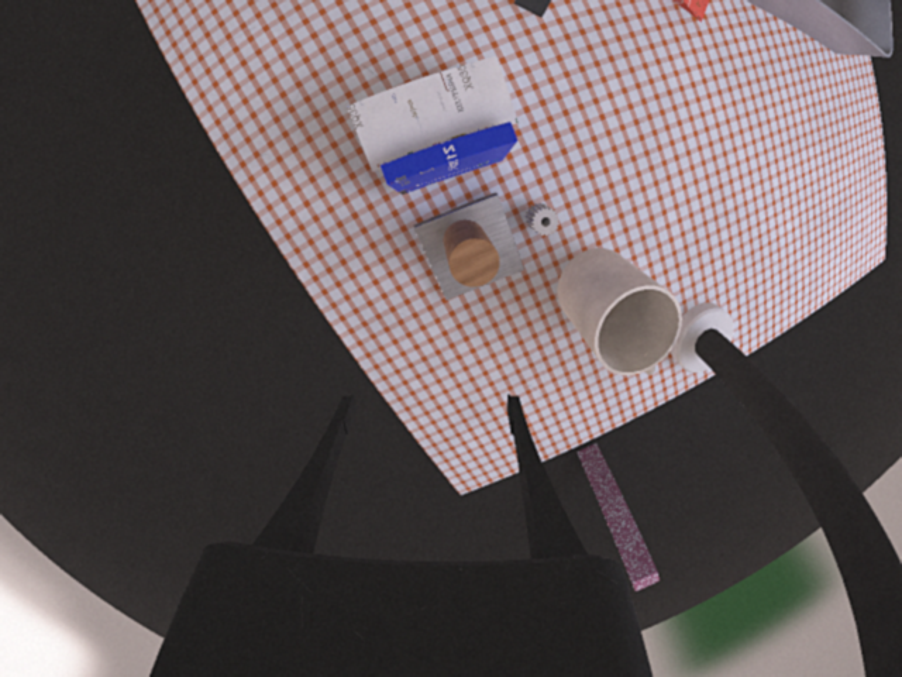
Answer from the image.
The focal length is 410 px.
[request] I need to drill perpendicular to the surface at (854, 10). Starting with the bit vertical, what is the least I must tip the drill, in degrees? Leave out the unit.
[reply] 90
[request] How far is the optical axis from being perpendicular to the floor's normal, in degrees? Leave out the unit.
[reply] 61
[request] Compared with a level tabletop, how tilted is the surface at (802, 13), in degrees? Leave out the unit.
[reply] 90
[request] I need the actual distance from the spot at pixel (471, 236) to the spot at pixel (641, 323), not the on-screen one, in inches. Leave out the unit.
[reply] 8
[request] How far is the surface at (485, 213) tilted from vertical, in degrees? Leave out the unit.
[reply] 90
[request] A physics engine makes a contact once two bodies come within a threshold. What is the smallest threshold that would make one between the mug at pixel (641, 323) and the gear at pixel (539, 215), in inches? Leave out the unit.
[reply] 2
